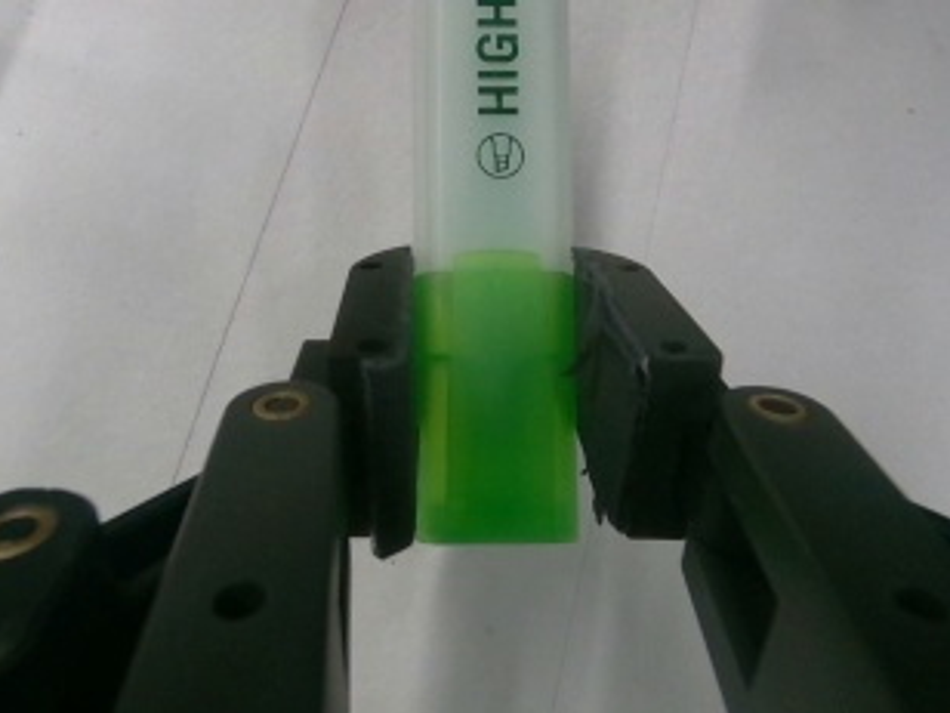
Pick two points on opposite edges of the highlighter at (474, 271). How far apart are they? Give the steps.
Real span ≈ 2.2 cm
Edge pixels: (414, 271), (572, 271)
Span in pixels = 572 − 414 = 158 px
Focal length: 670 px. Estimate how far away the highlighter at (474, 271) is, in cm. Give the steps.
Distance from the camera = focal length × real span / span in pixels = 670 × 2.2 / 158 = 9.3 cm
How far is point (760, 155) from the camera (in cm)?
16.4
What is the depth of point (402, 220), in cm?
16.4
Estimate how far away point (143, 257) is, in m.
0.17
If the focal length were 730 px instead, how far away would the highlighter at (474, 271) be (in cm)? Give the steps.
Distance from the camera = focal length × real span / span in pixels = 730 × 2.2 / 158 = 10.2 cm
